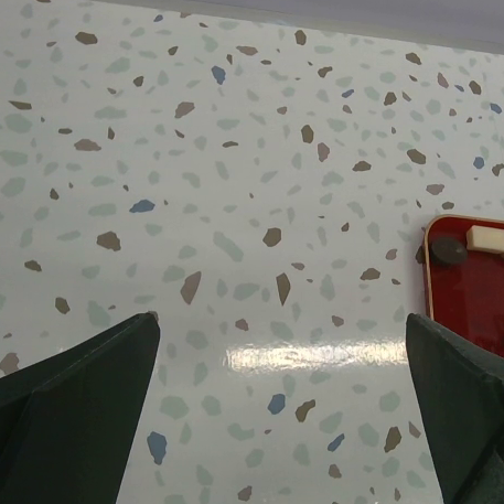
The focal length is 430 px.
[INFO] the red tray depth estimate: 0.39 m
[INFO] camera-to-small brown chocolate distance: 0.38 m
